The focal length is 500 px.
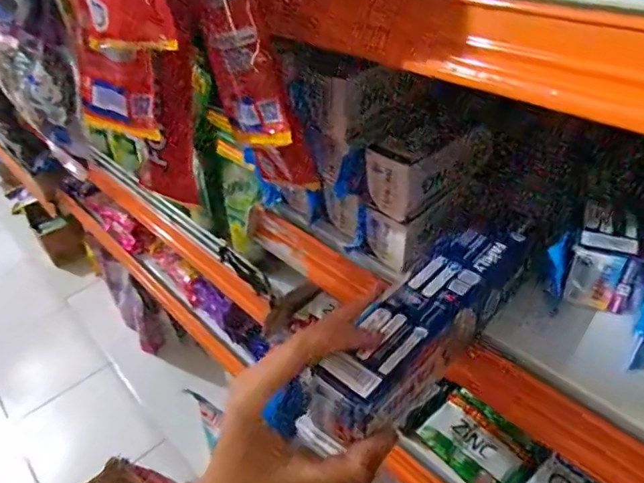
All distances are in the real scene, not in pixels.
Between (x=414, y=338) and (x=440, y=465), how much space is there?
0.248 m

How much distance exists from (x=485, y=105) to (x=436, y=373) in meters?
0.178

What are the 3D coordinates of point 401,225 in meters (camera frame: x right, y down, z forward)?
(0.055, -0.011, 0.346)

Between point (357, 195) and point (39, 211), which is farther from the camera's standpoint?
point (39, 211)

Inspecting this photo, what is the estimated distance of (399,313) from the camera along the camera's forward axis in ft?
0.907

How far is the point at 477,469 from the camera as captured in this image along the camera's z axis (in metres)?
0.439

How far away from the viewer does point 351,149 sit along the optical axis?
1.138ft

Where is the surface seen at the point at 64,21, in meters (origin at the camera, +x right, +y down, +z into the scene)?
(-0.128, -0.110, 0.247)

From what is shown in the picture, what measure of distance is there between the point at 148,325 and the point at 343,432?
980 mm

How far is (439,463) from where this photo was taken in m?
0.453

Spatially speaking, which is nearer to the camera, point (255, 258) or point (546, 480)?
point (546, 480)

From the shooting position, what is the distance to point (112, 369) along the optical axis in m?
1.358

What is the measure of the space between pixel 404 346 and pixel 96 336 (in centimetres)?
150.7

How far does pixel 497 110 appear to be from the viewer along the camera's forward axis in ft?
1.100

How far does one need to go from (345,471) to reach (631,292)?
0.683 feet

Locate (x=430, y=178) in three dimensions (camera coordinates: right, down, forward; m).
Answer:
(0.073, -0.042, 0.340)

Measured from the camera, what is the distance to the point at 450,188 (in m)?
0.341

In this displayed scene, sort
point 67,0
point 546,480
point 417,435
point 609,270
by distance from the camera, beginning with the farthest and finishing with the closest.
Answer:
1. point 417,435
2. point 546,480
3. point 609,270
4. point 67,0

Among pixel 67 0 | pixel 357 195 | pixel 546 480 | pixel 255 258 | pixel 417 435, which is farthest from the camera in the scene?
pixel 255 258

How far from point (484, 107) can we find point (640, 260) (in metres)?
0.134

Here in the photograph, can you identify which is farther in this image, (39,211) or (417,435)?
(39,211)

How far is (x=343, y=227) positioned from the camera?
0.390m

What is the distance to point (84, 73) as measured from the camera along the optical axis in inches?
10.27
